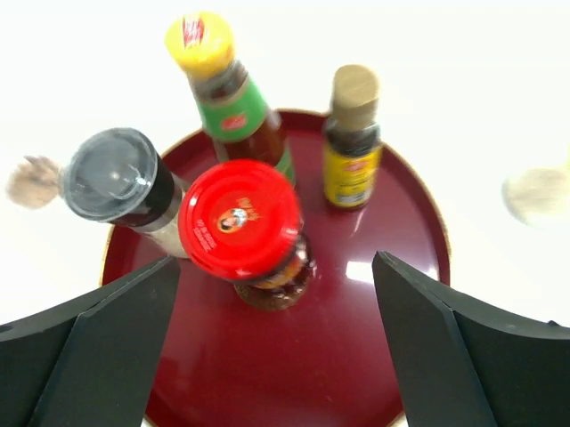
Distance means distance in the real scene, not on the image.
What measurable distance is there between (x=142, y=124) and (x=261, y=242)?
0.897ft

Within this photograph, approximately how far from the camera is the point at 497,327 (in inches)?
2.71

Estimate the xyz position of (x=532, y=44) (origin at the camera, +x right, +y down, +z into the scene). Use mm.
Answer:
(249, -175, 350)

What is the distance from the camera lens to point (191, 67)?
0.516ft

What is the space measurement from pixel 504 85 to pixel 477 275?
0.192 meters

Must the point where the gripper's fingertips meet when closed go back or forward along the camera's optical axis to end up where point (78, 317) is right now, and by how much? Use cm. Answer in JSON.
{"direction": "back", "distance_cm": 6.6}

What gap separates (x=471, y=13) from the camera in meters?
0.370

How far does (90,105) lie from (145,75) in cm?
7.3

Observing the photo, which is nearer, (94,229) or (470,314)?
(470,314)

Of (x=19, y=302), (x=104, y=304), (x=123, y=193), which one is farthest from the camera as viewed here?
(x=19, y=302)

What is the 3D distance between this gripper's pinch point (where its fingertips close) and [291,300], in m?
0.163

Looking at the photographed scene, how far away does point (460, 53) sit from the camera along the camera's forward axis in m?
0.357

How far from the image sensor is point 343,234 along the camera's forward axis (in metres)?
0.314

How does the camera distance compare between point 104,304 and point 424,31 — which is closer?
point 104,304

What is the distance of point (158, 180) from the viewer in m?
0.212

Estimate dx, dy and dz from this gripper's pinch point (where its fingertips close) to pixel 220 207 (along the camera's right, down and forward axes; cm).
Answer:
(-3.1, -2.4, 4.1)

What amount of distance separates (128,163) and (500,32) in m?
0.384

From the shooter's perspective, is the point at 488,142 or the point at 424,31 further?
the point at 424,31

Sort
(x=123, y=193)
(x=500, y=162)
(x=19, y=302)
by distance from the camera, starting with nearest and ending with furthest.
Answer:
(x=123, y=193), (x=500, y=162), (x=19, y=302)

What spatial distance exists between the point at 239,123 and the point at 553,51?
13.61 inches

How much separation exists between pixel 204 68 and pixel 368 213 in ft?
0.670

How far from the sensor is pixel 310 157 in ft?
1.117

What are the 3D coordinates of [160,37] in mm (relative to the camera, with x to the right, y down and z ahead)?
(-151, -215, 417)

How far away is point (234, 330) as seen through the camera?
0.302 metres

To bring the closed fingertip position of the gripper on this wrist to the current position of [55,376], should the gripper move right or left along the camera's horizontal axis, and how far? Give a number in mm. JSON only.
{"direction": "left", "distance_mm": 42}

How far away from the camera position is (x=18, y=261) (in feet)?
1.160

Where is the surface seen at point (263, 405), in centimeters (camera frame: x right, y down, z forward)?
(-1.9, 15.2, 28.1)
